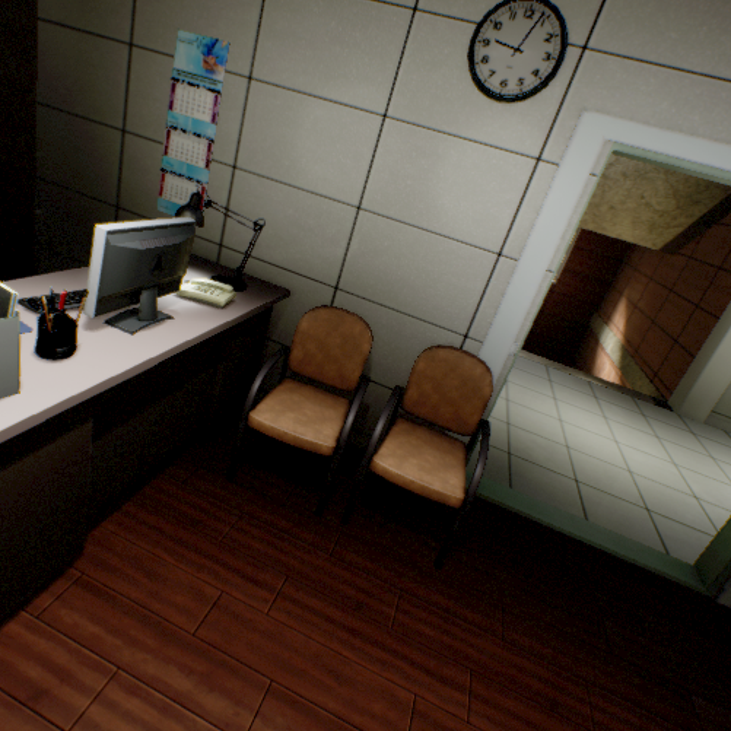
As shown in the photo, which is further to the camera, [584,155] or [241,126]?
[241,126]

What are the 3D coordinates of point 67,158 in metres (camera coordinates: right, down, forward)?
(-2.03, -1.41, 2.99)

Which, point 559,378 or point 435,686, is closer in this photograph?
point 435,686

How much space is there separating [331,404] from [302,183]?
1291 millimetres

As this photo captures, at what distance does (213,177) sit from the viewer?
2.77 m

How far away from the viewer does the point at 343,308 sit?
285 cm

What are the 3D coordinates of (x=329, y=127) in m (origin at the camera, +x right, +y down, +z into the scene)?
(-0.21, -1.32, 2.50)

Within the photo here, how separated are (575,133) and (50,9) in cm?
317

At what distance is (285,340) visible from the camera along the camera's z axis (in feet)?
9.94

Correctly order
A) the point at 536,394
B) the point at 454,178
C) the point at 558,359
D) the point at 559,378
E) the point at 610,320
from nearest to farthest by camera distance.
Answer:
the point at 454,178 → the point at 536,394 → the point at 559,378 → the point at 610,320 → the point at 558,359

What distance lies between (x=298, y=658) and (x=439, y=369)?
1503 mm

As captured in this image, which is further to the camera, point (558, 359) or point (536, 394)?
point (558, 359)

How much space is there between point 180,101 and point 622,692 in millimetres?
3718

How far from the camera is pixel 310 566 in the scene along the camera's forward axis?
2176 mm

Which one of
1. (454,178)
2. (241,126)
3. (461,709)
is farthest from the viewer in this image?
(241,126)

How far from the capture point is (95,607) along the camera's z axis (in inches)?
67.4

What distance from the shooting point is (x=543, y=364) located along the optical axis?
19.3ft

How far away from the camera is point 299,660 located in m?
1.79

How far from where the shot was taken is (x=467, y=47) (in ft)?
7.29

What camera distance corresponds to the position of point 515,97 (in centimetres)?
219

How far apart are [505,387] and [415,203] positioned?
2796mm

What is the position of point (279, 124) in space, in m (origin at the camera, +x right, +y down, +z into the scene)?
(-0.49, -1.37, 2.57)

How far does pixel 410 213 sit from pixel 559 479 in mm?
2251
